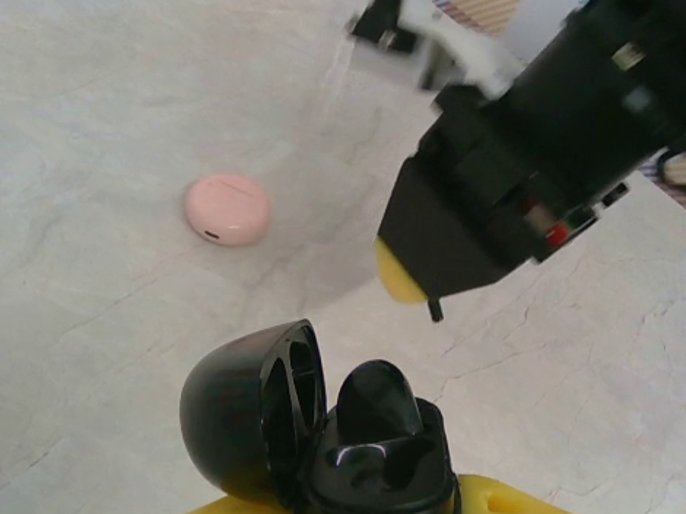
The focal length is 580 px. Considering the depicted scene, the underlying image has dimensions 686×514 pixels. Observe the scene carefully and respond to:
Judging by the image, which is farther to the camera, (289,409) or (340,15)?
(340,15)

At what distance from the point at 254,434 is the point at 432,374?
0.276 m

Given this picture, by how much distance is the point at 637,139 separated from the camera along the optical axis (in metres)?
0.187

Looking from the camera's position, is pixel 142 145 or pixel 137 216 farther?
pixel 142 145

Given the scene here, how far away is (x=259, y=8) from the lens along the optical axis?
0.550m

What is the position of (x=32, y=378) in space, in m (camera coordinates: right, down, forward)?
(-0.137, 0.054, 0.258)

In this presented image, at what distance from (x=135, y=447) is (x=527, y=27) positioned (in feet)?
2.189

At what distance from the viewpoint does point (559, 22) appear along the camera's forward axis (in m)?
0.680

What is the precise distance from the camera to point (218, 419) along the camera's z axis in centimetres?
6.8

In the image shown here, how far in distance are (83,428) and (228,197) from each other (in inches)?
5.92

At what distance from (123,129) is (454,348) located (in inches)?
10.01

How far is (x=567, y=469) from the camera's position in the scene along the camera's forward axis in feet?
1.031

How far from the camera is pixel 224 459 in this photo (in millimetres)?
68

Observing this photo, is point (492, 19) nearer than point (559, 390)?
No

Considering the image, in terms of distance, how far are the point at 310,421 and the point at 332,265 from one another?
0.275 metres

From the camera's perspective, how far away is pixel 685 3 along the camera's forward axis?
6.53 inches

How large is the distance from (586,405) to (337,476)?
1.081 ft

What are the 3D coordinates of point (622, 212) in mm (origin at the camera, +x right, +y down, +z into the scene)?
(264, -42, 528)

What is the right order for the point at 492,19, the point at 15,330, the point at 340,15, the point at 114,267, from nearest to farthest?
the point at 15,330, the point at 114,267, the point at 340,15, the point at 492,19

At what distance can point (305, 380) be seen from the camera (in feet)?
0.306

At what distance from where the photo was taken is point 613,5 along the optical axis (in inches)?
7.16

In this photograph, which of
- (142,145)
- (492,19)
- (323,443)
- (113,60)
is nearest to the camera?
(323,443)

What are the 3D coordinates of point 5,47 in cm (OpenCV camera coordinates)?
(-22.3, -13.8, 40.0)
